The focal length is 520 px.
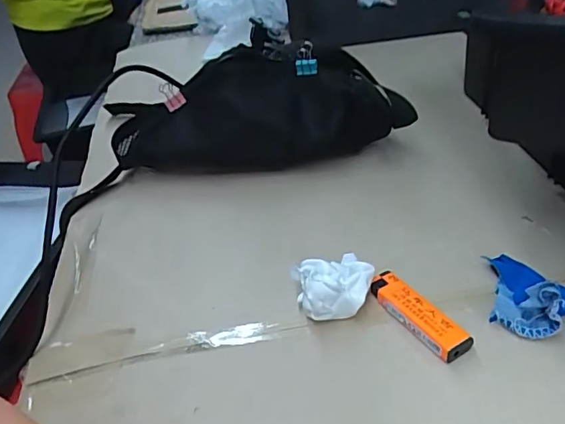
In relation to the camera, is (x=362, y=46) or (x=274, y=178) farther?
(x=362, y=46)

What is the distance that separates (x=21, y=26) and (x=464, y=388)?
1.259 meters

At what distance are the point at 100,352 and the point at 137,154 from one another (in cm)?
21.8

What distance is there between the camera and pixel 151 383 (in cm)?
33.8

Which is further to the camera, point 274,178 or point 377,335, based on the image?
point 274,178

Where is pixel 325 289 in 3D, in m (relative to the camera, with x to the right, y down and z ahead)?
(0.029, 0.052, 0.347)

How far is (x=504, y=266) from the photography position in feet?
1.243

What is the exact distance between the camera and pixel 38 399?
34.7cm

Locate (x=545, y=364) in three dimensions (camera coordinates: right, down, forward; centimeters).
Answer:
(16.5, 9.6, 32.1)

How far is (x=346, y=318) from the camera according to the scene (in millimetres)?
359

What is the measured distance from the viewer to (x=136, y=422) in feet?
1.042

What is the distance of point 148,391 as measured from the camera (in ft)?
1.094

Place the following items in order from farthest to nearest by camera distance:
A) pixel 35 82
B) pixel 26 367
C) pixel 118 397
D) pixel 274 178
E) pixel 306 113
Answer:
pixel 35 82 → pixel 274 178 → pixel 306 113 → pixel 26 367 → pixel 118 397

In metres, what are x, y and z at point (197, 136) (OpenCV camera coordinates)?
(-0.081, -0.073, 0.497)

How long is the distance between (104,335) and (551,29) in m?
0.347

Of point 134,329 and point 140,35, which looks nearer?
point 134,329

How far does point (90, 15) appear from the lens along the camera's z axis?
4.025ft

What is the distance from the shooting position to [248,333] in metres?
0.359

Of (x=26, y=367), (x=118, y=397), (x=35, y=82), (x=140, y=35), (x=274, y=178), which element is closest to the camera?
(x=118, y=397)

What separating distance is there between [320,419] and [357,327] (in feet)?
0.236

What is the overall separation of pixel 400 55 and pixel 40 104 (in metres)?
0.831

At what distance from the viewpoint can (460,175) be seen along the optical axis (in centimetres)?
49.2

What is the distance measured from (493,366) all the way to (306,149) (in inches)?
10.43
